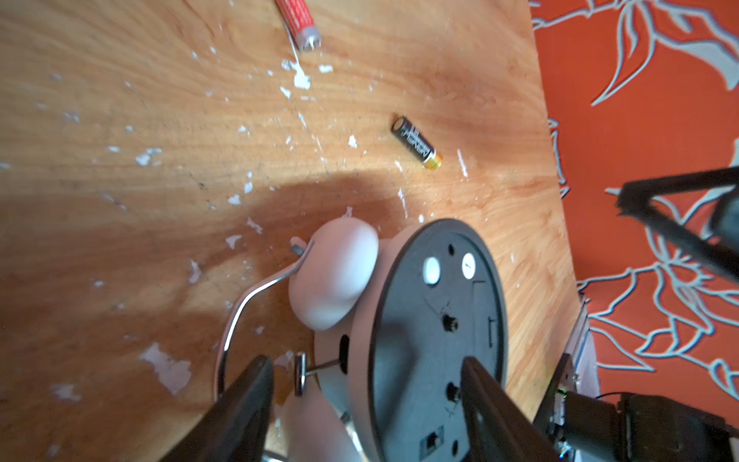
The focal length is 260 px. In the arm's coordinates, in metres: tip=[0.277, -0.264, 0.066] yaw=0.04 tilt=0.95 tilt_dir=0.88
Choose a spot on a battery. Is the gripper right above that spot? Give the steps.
Battery: pixel (404, 130)
Where the gripper would land: (374, 370)
Gap right in the picture ≈ 0.063 m
Gap up in the picture ≈ 0.128 m
Picture right, in the arm's axes = (cos(yaw), sin(yaw)) = (cos(0.04), sin(0.04)) = (0.999, 0.040)
Picture up, in the arm's axes = (-sin(yaw), cos(yaw)) = (-0.040, 0.999)
Move = gap right × picture right + gap up × picture up = 0.063 × (0.999, 0.040) + 0.128 × (-0.040, 0.999) = (0.058, 0.130) m
Target = tip + move = (0.277, -0.264) + (0.058, 0.130) = (0.335, -0.134) m
Distance to move = √(0.058² + 0.130²) = 0.142 m
Lined up (within 0.02 m)? 0.142 ≥ 0.02, so no
